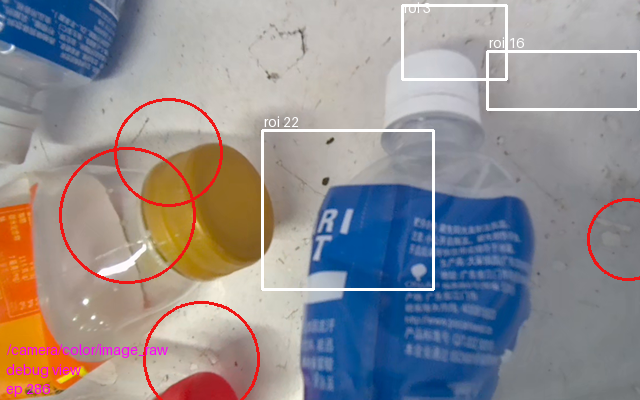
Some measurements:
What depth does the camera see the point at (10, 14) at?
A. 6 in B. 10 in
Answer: A. 6 in
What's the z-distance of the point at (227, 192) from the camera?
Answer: 5 in
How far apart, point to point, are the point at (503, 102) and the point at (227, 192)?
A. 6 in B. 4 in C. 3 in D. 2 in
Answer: B. 4 in
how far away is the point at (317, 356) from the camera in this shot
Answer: 3 in
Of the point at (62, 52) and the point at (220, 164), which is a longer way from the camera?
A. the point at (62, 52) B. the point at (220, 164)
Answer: A. the point at (62, 52)
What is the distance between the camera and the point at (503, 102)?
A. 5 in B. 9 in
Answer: A. 5 in
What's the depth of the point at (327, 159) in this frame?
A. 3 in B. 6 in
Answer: B. 6 in
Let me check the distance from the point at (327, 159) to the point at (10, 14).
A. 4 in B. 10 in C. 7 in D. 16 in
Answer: A. 4 in
